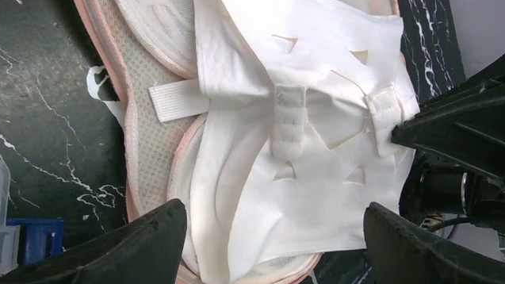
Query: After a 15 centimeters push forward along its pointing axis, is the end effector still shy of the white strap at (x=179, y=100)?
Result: No.
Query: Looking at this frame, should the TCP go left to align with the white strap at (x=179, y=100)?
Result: Yes.
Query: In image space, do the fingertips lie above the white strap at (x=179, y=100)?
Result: No.
